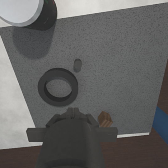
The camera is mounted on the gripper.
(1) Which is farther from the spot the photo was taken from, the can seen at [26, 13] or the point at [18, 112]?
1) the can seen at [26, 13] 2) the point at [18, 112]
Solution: 2
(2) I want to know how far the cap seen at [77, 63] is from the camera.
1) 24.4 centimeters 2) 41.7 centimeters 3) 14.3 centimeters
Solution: 1
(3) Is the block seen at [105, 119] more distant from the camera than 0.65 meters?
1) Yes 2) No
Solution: 2
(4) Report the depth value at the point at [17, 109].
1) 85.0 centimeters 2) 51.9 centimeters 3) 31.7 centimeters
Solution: 3
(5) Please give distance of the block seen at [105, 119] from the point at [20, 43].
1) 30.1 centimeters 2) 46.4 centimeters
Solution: 1
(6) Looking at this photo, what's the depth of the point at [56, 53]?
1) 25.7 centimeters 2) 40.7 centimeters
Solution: 1
